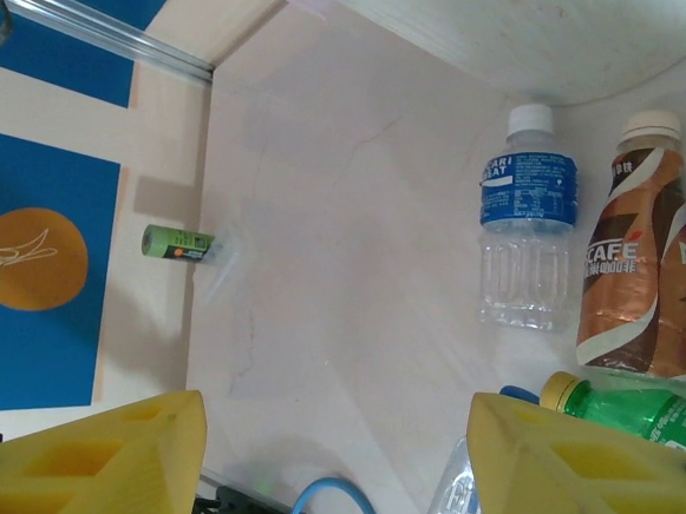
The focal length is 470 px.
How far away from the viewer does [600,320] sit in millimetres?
266

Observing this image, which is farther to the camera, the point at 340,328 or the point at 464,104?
the point at 340,328

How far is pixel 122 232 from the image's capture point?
801mm

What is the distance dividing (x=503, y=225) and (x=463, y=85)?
7.15 inches

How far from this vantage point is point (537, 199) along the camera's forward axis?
0.307m

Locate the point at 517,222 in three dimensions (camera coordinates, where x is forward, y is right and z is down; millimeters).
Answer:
(312, 117, -23)

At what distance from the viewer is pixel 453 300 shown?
409 millimetres

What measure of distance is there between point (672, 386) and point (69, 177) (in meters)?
0.830

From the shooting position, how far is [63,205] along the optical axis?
0.741m

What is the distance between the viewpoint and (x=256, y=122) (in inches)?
28.61

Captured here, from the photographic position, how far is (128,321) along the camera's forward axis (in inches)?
31.08

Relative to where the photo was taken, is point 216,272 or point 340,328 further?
point 216,272

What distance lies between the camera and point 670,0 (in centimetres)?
25.3

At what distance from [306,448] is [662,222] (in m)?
0.415

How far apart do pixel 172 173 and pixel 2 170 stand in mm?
273

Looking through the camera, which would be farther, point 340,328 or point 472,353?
point 340,328

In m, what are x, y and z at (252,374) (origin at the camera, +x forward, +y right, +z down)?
(0.628, -0.123, 0.159)
